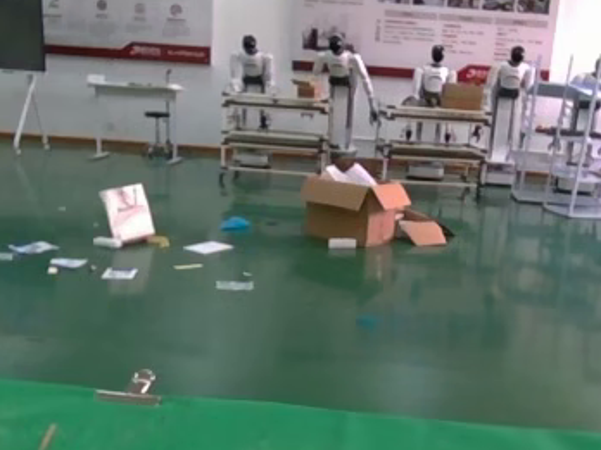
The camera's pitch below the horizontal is 12°.
